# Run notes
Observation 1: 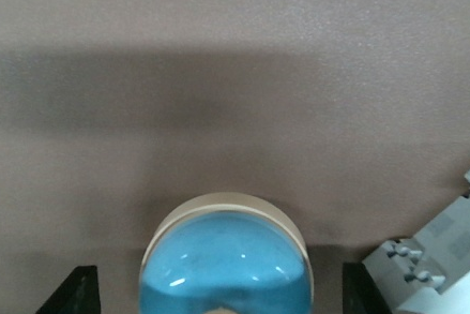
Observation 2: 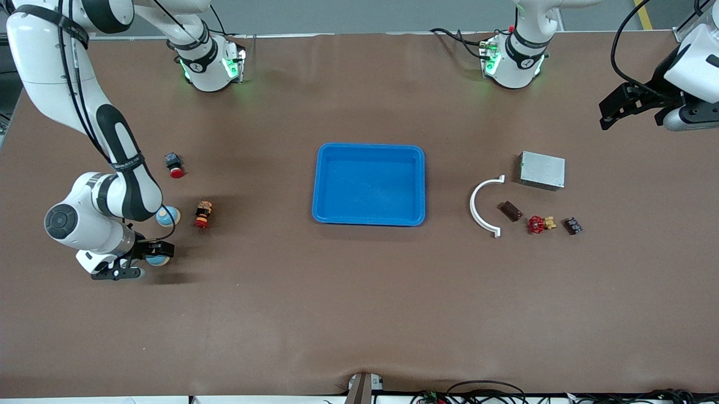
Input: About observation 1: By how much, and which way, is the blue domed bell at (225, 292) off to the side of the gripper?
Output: Right 0.4 cm.
